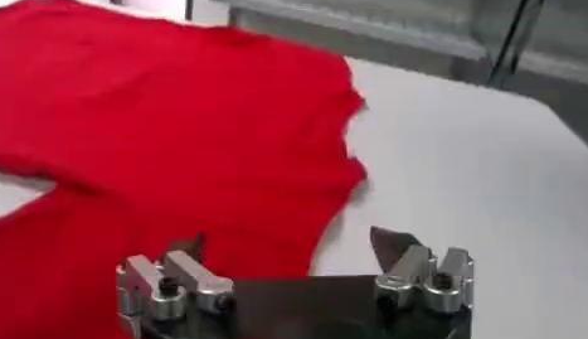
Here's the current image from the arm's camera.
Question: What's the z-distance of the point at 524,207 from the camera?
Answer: 14.1 in

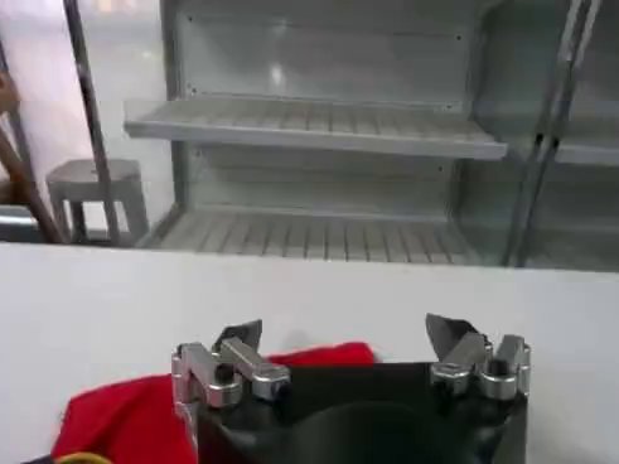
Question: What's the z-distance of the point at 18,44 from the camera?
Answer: 60.8 in

